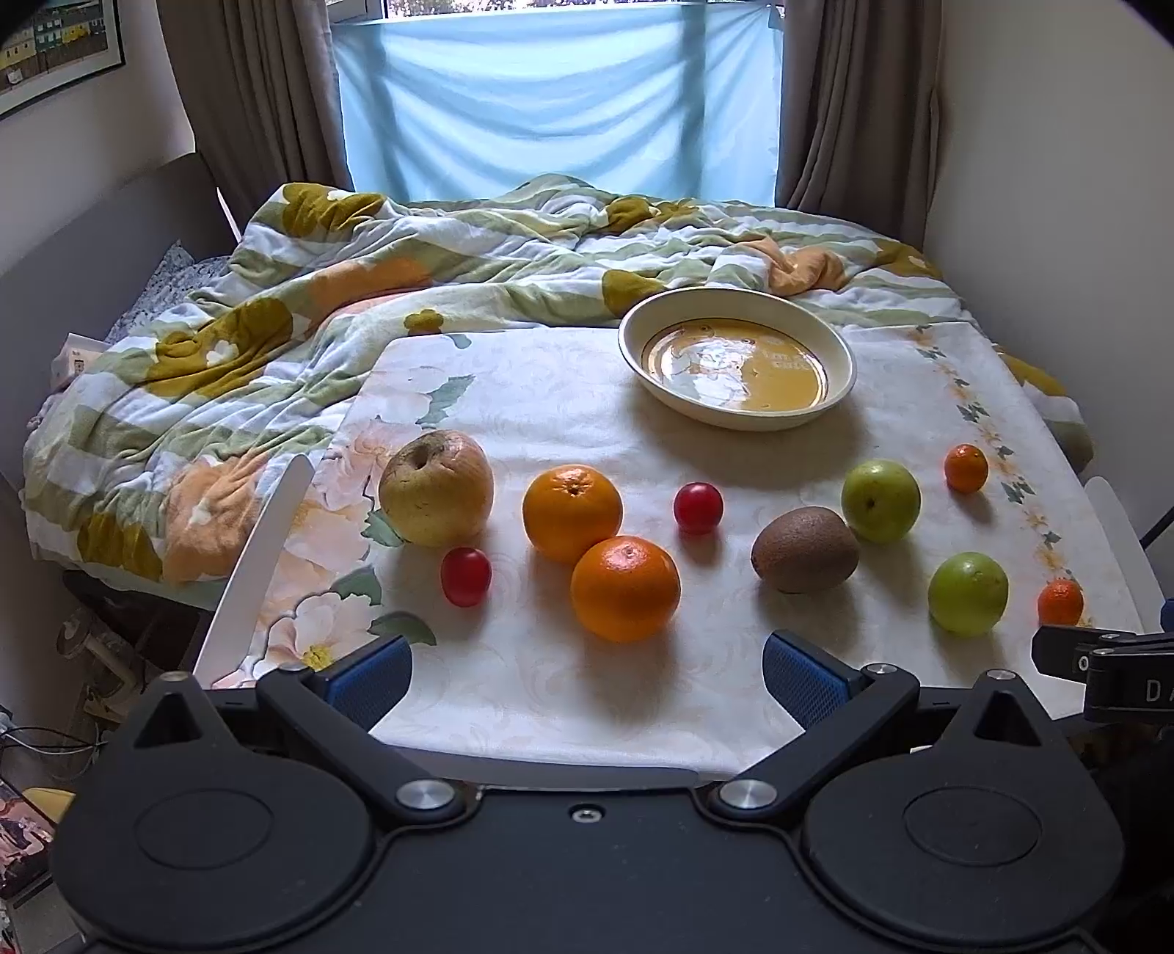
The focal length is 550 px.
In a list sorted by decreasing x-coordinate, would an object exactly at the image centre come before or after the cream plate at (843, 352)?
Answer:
After.
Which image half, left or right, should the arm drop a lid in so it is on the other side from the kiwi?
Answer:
Left.
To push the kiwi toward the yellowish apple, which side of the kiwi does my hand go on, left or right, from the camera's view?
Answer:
Right.
